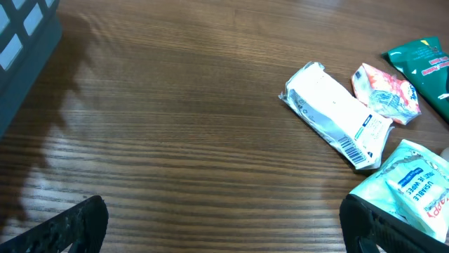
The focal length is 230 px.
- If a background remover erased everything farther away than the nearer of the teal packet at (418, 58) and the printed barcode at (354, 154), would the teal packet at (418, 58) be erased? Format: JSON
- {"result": "yes"}
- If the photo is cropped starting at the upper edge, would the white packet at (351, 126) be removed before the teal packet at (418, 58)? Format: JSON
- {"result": "no"}
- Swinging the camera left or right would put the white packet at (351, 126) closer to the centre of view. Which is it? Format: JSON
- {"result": "right"}
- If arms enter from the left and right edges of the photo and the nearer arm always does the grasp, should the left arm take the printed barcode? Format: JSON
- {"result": "no"}
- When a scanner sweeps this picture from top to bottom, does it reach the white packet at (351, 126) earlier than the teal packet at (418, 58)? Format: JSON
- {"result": "no"}
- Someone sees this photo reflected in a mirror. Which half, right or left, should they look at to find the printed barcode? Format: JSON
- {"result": "left"}
